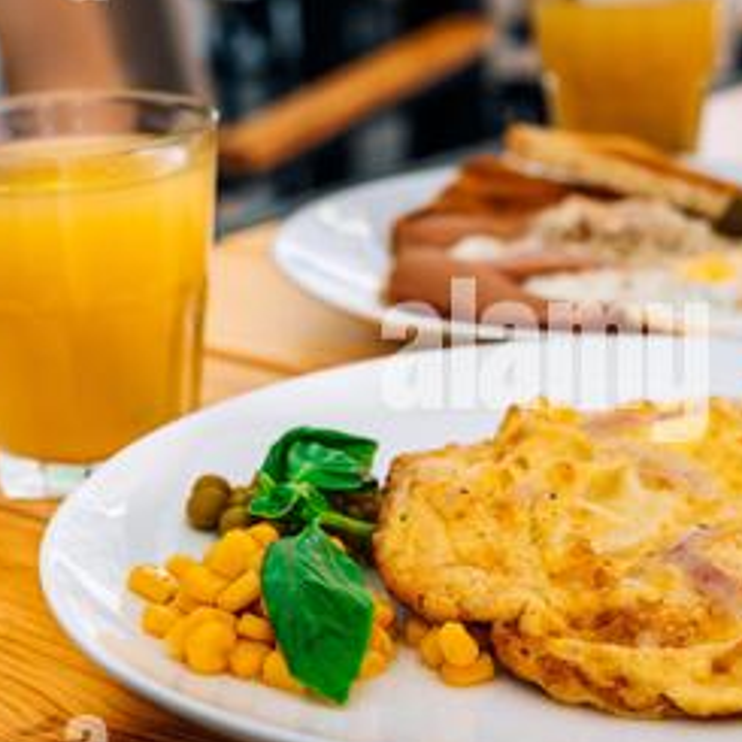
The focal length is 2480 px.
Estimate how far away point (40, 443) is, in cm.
72.8
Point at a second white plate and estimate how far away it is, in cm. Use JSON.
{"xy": [367, 216], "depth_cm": 94.3}
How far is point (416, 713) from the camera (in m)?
0.570
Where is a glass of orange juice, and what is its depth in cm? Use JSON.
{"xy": [68, 271], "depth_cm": 72.2}
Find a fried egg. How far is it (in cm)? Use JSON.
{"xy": [704, 286], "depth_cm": 84.2}
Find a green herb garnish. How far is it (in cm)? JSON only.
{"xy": [316, 558], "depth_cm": 58.6}
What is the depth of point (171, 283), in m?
0.744
